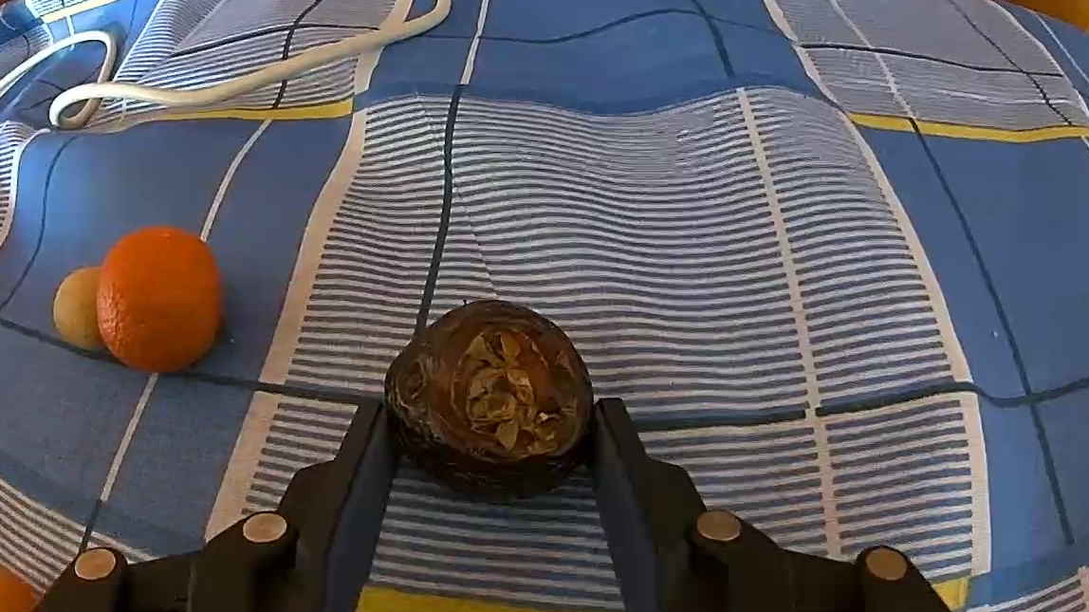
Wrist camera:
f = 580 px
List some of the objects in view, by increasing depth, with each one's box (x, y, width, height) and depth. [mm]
- orange fruit: [96, 227, 125, 146]; 125 mm
- small tan ball: [52, 267, 52, 84]; 138 mm

